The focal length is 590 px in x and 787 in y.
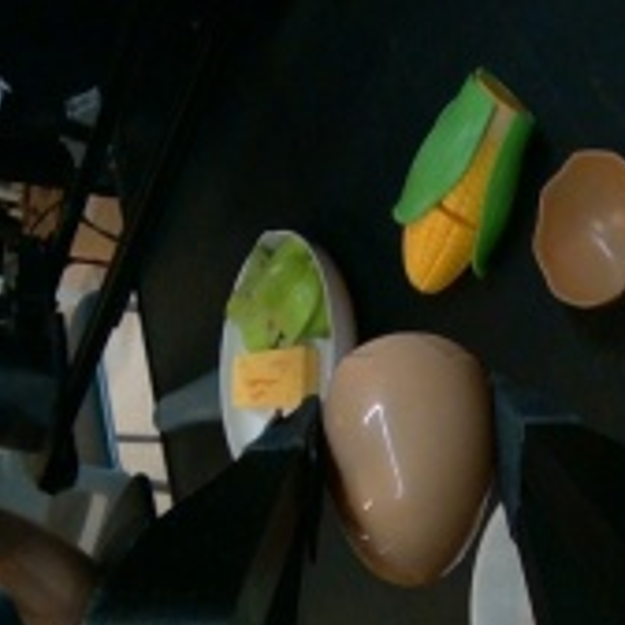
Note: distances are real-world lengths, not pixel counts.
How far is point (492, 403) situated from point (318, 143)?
276mm

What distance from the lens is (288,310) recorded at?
332 mm

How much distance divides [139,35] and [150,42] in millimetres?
14

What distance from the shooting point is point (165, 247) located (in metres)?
0.58

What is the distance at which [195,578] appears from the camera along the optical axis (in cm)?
7.8

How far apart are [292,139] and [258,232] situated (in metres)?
0.06

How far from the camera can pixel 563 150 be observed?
24.0 cm

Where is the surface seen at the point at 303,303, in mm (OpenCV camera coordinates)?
(-4, -4, 328)

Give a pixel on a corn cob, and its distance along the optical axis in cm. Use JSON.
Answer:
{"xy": [459, 184], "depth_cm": 24.0}

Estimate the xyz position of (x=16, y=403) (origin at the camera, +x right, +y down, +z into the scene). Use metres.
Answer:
(-0.317, 0.075, 0.660)

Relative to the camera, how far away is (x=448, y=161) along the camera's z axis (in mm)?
242

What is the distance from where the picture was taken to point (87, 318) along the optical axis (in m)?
0.68

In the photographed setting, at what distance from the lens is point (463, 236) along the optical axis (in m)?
0.25

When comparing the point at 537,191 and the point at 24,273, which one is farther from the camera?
the point at 24,273

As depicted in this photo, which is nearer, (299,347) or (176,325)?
(299,347)

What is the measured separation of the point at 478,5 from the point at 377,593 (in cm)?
23.2

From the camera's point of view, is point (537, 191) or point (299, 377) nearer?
point (537, 191)

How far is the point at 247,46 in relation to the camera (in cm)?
47.5
